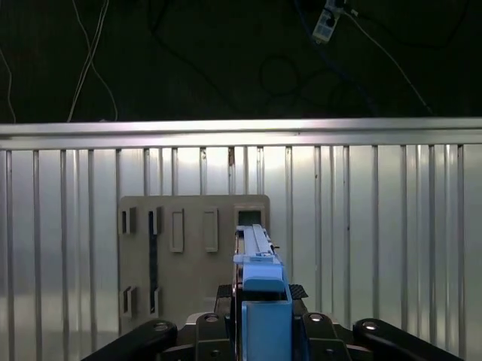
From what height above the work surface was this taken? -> ~41.8 cm
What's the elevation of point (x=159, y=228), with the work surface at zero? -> ~2.2 cm
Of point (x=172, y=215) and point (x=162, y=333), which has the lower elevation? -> point (x=172, y=215)
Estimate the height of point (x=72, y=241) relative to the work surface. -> ~0.0 cm
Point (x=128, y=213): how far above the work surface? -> ~3.1 cm
